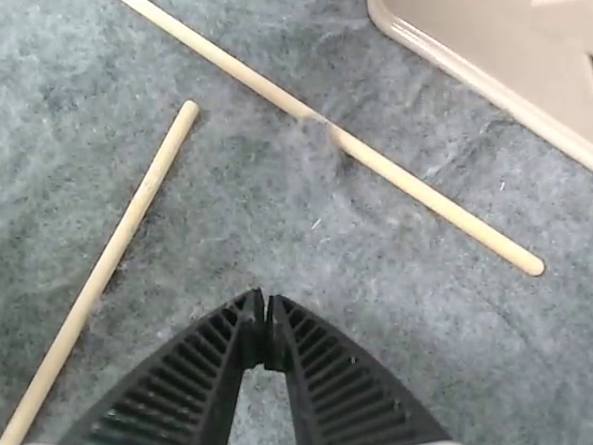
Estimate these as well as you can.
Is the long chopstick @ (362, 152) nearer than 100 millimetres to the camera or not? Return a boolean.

False

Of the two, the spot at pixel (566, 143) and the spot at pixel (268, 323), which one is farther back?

The spot at pixel (566, 143)

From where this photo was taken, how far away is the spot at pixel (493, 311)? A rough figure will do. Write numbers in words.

One hundred fifty-one millimetres

